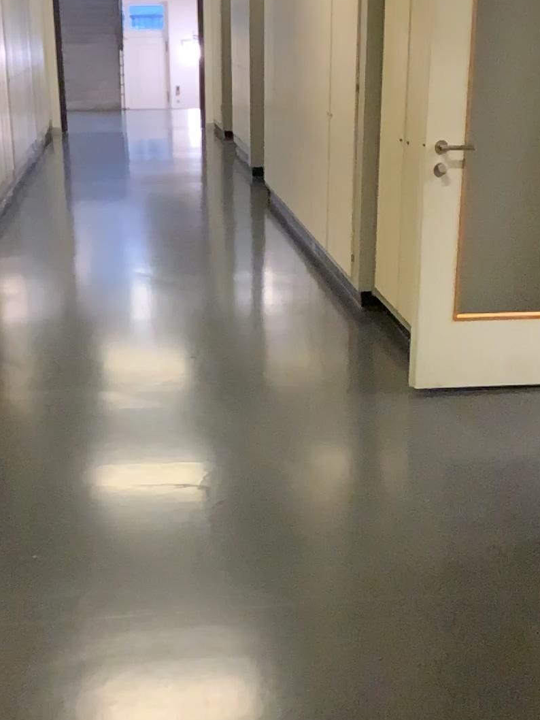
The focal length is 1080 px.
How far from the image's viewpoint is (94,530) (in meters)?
3.28

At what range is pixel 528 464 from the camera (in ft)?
12.2

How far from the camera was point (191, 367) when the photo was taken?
4.74 metres

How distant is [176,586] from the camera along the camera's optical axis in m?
2.95

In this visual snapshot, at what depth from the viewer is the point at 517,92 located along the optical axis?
4.46 metres

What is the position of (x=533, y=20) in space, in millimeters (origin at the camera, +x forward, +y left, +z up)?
(4416, -1054, 1360)

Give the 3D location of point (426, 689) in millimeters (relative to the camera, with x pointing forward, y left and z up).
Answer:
(2493, -359, -757)

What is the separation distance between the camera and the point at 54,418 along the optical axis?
4186 mm

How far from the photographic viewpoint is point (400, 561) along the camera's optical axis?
308cm

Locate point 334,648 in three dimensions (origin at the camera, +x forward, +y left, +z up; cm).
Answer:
(266, -16, -71)

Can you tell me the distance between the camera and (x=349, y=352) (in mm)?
4932

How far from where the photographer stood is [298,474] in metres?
3.68

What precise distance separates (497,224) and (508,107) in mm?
474
